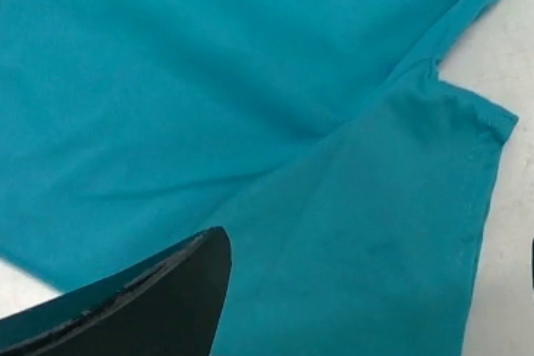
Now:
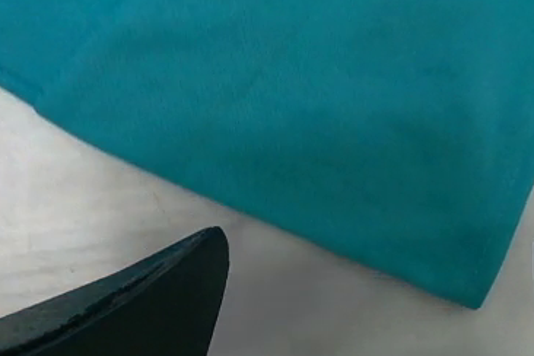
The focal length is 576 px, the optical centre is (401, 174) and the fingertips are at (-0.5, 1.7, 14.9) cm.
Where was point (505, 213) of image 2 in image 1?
[452, 332]
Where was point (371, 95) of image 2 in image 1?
[340, 273]
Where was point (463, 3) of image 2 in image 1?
[388, 202]
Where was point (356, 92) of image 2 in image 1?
[330, 274]
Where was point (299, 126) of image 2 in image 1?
[296, 304]
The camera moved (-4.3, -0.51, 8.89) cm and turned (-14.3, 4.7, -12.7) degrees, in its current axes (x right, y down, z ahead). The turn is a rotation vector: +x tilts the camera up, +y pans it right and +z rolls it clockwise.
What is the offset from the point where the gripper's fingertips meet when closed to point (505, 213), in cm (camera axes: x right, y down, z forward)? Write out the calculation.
In image 1: (452, 332)
Lens distortion: small
Without the rotation = (452, 332) rotated by (14.3, -4.7, 12.7) degrees = (385, 187)
Disparity in x = 385 − 505 = -120 px
Pixels from centre = 385 − 401 = -16 px
Depth = (focal length × move right − pixels from centre × move ahead) / disparity = (576 × (-4.3) − (-16) × 8.89) / (-120) = (-2476.8 − (-142.24)) / (-120) = -2334.56 / (-120) = 19.5 cm
Right of the camera = (x − centre x) × depth / focal length = (505 − 401) × 19.5 / 576 = 3.5 cm
Down from the camera = (y − centre y) × depth / focal length = (213 − 174) × 19.5 / 576 = 1.3 cm
Offset = (right, down, depth) − fingertips = (3.5, 1.3, 19.5) − (-0.5, 1.7, 14.9) = (4.0, -0.4, 4.6) cm
Would the fingertips close on that exact spot? no
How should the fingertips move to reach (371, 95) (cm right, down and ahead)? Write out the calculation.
In image 1: (340, 273)
Lens distortion: small
Without the rotation = (340, 273) rotated by (14.3, -4.7, 12.7) degrees = (288, 108)
Disparity in x = 288 − 371 = -83 px
Pixels from centre = 288 − 401 = -113 px
Depth = (focal length × move right − pixels from centre × move ahead) / disparity = (576 × (-4.3) − (-113) × 8.89) / (-83) = (-2476.8 − (-1004.57)) / (-83) = -1472.23 / (-83) = 17.7 cm
Right of the camera = (x − centre x) × depth / focal length = (371 − 401) × 17.7 / 576 = -0.9 cm
Down from the camera = (y − centre y) × depth / focal length = (95 − 174) × 17.7 / 576 = -2.4 cm
Offset = (right, down, depth) − fingertips = (-0.9, -2.4, 17.7) − (-0.5, 1.7, 14.9) = (-0.4, -4.1, 2.8) cm
Would the fingertips close on that exact spot? no
